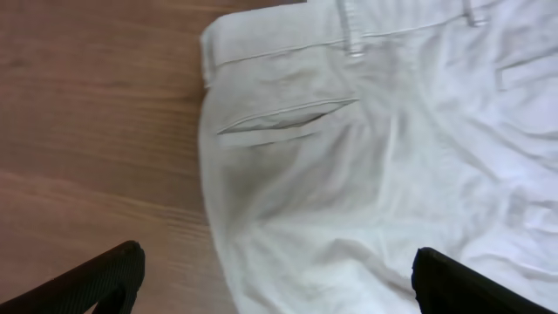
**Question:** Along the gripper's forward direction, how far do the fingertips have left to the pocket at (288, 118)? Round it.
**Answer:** 20cm

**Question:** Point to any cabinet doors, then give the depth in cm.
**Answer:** Cabinet doors not visible

